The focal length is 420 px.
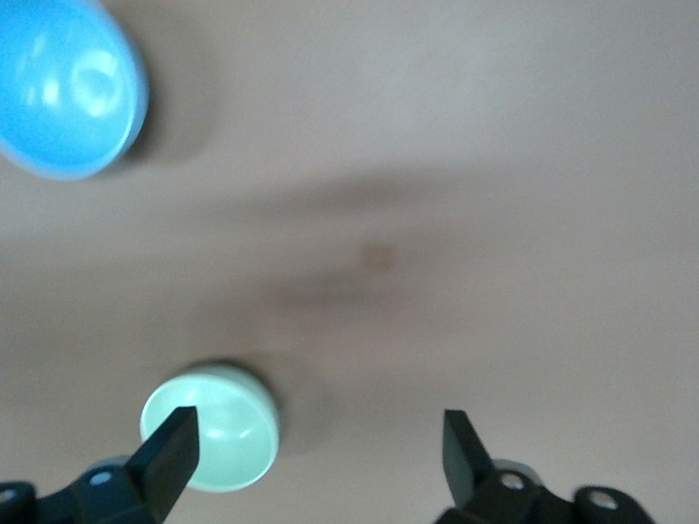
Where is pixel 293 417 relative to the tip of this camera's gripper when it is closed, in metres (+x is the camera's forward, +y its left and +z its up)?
(0.291, 0.053, -0.106)

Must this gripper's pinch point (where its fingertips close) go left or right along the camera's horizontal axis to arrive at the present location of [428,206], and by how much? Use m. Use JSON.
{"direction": "right", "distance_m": 0.078}

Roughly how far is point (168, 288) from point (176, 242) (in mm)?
50

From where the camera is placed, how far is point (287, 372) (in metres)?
0.438

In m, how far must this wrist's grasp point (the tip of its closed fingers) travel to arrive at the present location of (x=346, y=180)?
0.246

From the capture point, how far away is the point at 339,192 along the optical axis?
0.375 meters

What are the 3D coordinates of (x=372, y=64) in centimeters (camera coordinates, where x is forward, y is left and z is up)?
(34.0, -1.7, 16.1)

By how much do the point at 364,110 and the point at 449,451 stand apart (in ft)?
0.938

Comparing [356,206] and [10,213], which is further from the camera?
[10,213]

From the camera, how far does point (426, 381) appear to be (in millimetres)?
429

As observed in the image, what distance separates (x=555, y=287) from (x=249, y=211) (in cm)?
28.9

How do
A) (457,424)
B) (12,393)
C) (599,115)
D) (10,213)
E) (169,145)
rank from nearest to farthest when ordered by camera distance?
(457,424) < (599,115) < (169,145) < (10,213) < (12,393)

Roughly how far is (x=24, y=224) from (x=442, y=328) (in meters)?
0.420

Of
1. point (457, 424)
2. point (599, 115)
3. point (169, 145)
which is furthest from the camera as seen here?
point (169, 145)

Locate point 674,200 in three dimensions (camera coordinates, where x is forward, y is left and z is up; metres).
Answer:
(0.354, -0.272, 0.054)

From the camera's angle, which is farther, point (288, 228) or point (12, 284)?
point (12, 284)

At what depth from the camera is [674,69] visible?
0.324 m

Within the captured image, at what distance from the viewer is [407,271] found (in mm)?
392

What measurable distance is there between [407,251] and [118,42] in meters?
0.280

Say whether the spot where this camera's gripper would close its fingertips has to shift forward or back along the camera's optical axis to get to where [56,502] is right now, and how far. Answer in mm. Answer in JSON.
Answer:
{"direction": "back", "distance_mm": 62}

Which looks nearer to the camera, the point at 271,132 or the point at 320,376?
the point at 271,132

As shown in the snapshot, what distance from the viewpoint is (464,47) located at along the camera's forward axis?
0.330m

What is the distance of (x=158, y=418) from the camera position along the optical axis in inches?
16.12

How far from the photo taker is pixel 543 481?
0.457 metres

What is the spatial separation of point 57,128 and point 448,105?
319mm

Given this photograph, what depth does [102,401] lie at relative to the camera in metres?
0.469

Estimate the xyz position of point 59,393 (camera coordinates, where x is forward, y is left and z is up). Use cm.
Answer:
(47.0, 32.9, -14.6)
